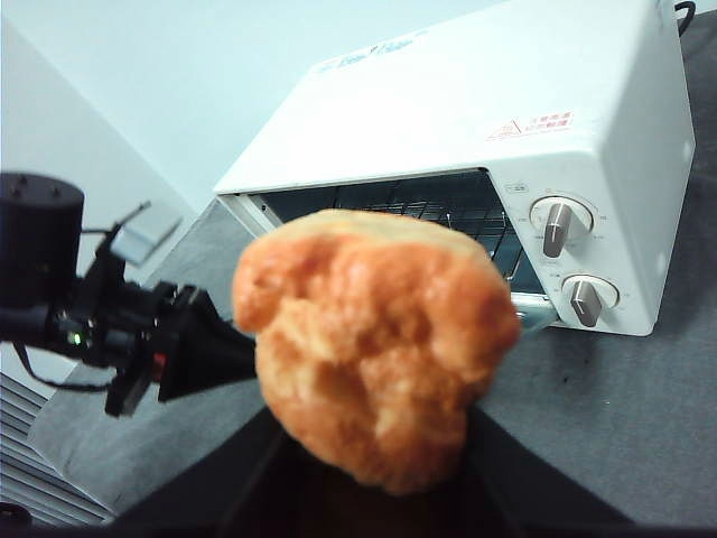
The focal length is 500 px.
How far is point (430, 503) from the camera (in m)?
0.084
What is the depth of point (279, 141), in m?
0.488
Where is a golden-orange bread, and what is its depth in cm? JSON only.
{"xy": [382, 318], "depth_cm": 7.6}
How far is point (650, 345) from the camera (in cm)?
38.8
